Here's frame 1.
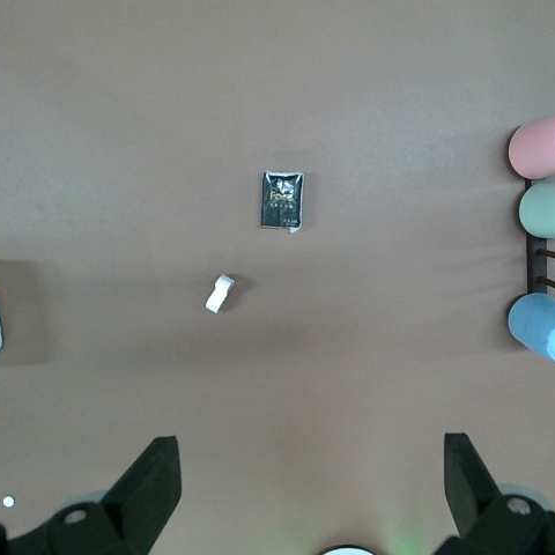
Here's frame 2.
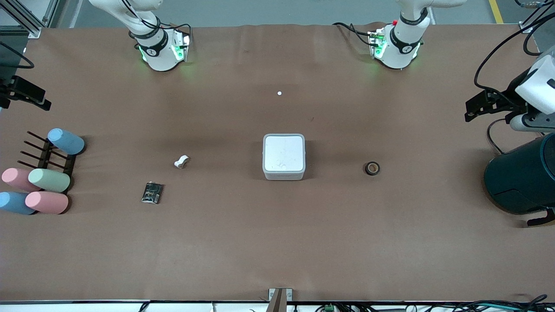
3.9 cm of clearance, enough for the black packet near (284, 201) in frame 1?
No.

